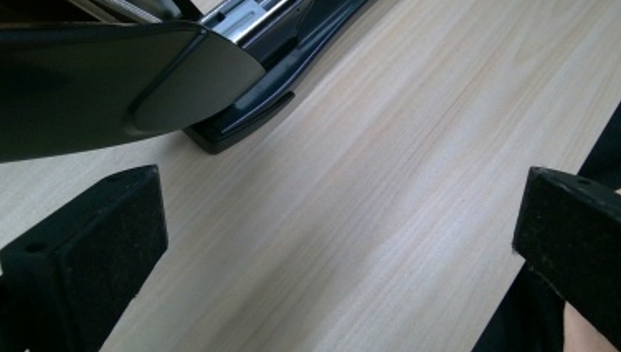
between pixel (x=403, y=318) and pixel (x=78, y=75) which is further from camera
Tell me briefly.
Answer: I'd go with pixel (x=403, y=318).
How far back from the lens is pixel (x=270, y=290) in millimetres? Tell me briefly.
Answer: Depth: 158 mm.
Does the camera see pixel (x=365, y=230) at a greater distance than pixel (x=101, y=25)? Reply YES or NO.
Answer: YES
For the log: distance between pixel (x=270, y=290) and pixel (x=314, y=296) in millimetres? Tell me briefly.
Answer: 20 mm
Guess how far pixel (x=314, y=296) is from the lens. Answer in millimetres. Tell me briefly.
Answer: Around 160 mm.
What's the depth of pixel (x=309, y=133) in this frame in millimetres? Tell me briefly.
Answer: Its depth is about 179 mm.
